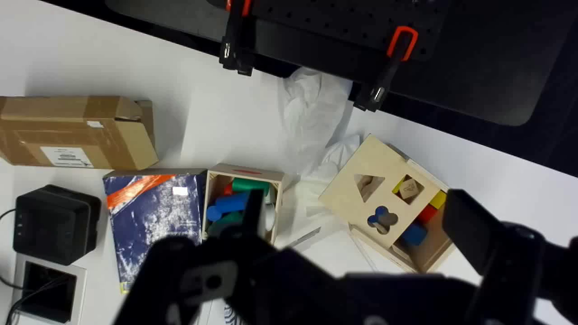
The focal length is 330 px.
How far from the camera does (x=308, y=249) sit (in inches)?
25.93

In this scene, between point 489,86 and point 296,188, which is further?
point 296,188

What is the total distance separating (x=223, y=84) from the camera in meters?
0.60

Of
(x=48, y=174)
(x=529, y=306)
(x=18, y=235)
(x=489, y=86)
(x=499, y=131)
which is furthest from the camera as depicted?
(x=499, y=131)

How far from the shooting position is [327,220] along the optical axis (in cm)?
64.2

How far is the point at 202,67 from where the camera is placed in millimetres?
596

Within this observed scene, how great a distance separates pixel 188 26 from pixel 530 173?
0.64 metres

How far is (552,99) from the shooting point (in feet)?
4.06

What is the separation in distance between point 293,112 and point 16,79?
53.1cm

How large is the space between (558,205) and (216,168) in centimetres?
61.8

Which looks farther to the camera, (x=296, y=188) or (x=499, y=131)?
(x=499, y=131)

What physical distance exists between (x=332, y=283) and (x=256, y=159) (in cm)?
54.5

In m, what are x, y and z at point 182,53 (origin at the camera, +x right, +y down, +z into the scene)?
(-0.197, -0.198, 0.594)

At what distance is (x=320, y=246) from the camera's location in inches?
25.83

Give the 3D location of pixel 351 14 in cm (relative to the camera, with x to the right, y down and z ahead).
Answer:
(8.3, -20.6, 45.7)

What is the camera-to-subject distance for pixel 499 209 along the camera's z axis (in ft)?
1.99

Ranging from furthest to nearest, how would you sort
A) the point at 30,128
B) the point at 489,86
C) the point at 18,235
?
the point at 18,235 > the point at 30,128 > the point at 489,86

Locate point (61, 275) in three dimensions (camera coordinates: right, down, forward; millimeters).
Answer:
(-496, 240, 713)

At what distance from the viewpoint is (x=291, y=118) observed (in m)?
0.59

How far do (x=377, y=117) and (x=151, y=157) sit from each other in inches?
16.25

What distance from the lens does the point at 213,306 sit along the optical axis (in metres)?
0.70

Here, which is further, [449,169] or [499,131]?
[499,131]

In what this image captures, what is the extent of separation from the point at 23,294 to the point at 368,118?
0.82 m
